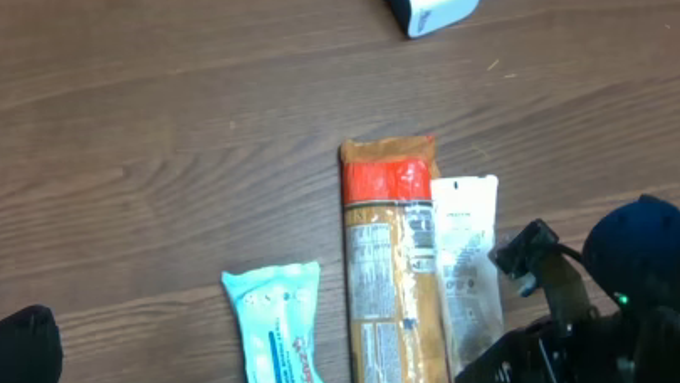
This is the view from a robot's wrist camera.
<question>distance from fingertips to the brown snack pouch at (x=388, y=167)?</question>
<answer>about 41 cm</answer>
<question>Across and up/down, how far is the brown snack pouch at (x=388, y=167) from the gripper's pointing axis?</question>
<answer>4 cm to the right and 17 cm down</answer>
